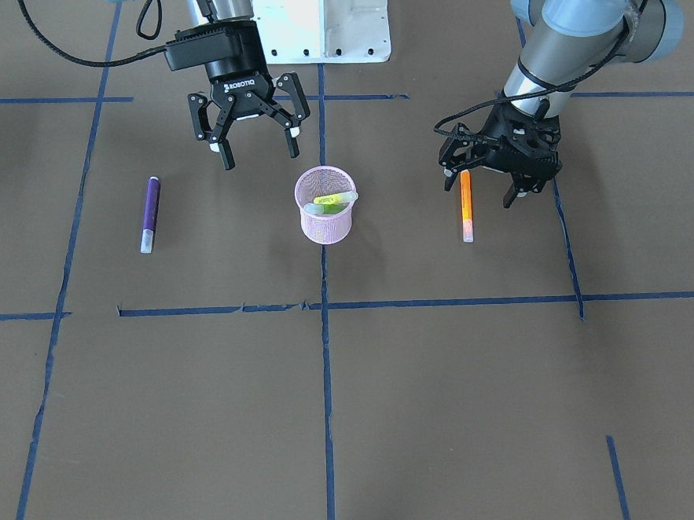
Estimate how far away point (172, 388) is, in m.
0.78
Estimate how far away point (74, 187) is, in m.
0.90
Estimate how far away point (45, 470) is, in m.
0.72
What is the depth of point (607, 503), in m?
0.73
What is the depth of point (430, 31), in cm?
107.0
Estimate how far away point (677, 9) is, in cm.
63.0
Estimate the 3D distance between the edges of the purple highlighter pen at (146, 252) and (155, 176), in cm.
13.2
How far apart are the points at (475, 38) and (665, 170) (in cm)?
43.2
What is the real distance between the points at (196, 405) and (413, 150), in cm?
54.7
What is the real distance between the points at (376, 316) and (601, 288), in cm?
36.6
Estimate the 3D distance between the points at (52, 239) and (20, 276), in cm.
7.0
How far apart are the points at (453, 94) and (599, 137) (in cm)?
27.4
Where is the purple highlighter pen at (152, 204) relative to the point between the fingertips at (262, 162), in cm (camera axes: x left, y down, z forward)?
20.9, 4.5, 16.1
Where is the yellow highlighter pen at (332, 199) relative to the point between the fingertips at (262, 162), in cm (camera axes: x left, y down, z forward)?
-8.5, 4.0, 11.7
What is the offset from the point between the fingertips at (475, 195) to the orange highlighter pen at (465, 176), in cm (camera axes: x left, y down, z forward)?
-1.0, -4.4, 13.2
